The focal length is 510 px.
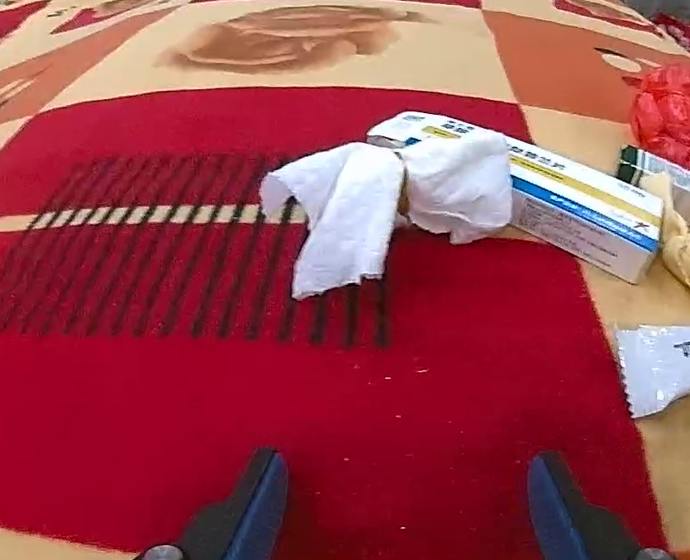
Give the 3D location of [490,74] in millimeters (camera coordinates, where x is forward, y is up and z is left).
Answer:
(321, 143, -95)

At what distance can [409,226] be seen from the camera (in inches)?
7.62

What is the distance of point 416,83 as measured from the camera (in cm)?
29.9

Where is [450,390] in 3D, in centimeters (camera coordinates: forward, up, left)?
(14.1, -3.1, -3.0)

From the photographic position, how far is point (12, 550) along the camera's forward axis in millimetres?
101

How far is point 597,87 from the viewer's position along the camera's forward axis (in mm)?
329

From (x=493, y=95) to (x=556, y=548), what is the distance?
276 millimetres

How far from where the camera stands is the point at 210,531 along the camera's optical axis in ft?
0.272

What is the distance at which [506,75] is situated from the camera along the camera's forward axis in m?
0.322

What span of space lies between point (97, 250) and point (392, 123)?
0.135m

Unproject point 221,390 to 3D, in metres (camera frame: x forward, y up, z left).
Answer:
(0.140, -0.030, 0.036)

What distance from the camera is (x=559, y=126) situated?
27.1 centimetres

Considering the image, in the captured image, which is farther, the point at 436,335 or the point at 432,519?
the point at 436,335

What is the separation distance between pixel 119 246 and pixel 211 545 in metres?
0.138

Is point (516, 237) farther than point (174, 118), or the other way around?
point (174, 118)

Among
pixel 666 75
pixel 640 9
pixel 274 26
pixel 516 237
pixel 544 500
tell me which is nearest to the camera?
pixel 544 500

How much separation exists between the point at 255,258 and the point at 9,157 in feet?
0.639

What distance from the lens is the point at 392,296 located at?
0.547 ft

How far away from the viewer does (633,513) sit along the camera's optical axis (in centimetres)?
11.1

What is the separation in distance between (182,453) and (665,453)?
140 mm

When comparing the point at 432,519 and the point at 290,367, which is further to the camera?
the point at 290,367

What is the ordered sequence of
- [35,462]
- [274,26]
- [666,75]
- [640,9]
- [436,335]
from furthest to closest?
[640,9], [274,26], [666,75], [436,335], [35,462]

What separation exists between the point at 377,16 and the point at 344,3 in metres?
0.061
